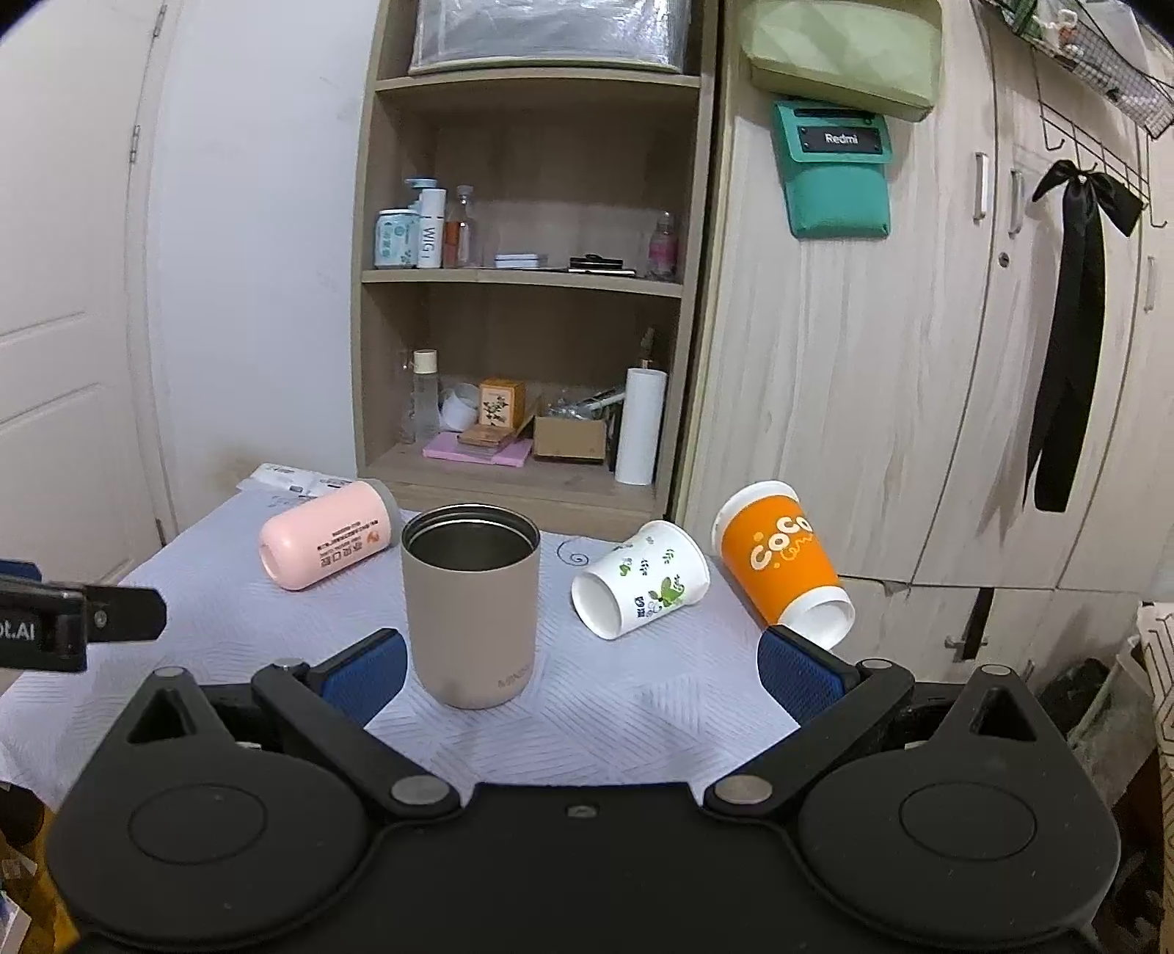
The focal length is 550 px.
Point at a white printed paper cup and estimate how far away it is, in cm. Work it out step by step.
Position in the image: (658, 571)
Endpoints: (585, 624), (697, 544)
Apparent span = sqrt((697 - 585)^2 + (624 - 544)^2) = 138 px
True span: about 9.9 cm
Distance = focal length * true span / apparent span = 550 * 9.9 / 138 = 39.5 cm
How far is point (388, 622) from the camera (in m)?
0.367
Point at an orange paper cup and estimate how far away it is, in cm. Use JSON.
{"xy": [764, 538], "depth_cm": 40.7}
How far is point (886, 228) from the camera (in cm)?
52.3
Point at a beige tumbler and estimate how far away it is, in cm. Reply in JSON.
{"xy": [470, 637], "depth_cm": 27.4}
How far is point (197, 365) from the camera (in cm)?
113.2
